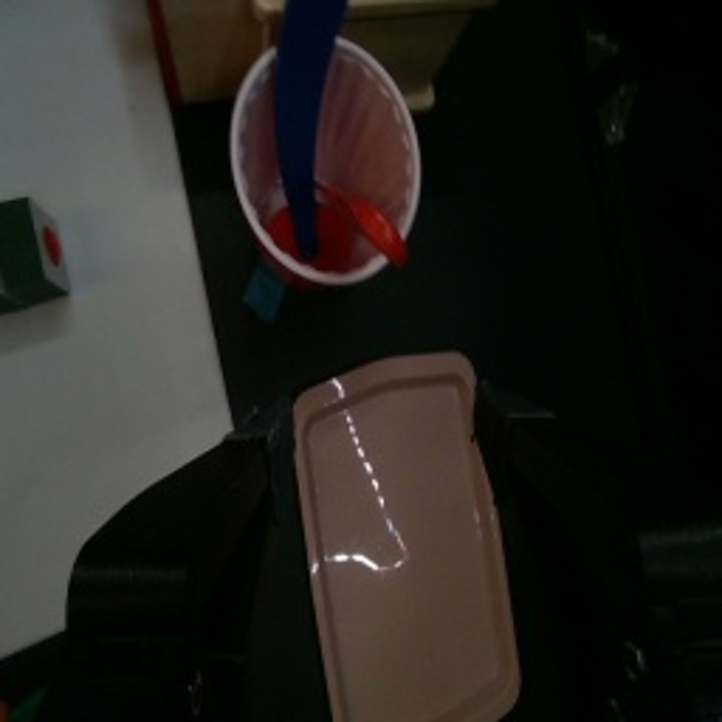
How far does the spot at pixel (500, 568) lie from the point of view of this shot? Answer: I'd estimate 36.9 cm.
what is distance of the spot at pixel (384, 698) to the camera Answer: The depth is 34.2 cm.
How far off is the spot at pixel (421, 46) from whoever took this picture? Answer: Approximately 30.5 cm.
